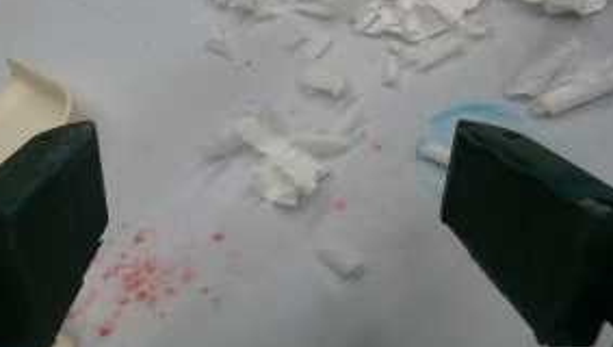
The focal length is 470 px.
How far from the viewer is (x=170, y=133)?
21.0 cm

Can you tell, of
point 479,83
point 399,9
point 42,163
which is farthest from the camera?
point 399,9

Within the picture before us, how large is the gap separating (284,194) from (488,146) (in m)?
0.091

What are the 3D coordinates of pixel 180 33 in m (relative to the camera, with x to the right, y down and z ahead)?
(-0.071, -0.079, 0.260)

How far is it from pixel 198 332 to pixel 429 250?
7.9 centimetres

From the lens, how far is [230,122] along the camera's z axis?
0.207m

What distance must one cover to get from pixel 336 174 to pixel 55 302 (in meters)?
0.119

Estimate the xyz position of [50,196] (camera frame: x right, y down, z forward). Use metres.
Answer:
(-0.044, 0.004, 0.076)

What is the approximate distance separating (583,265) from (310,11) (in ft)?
0.657

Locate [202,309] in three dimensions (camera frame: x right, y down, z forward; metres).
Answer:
(-0.035, 0.046, 0.154)

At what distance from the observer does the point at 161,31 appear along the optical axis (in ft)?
0.867

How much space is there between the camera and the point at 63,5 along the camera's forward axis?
0.310m

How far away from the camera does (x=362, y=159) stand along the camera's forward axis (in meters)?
0.182

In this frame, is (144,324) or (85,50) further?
(85,50)

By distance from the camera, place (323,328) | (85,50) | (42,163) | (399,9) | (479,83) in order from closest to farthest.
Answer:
1. (42,163)
2. (323,328)
3. (479,83)
4. (399,9)
5. (85,50)

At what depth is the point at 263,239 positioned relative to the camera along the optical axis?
168mm

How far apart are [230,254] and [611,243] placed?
117 millimetres

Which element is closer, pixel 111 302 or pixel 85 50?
pixel 111 302

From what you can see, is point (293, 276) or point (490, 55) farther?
point (490, 55)

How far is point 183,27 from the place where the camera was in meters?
0.263

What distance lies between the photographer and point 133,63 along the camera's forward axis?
9.81 inches

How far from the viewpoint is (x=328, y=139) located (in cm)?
19.0

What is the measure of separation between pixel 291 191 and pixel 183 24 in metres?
0.144
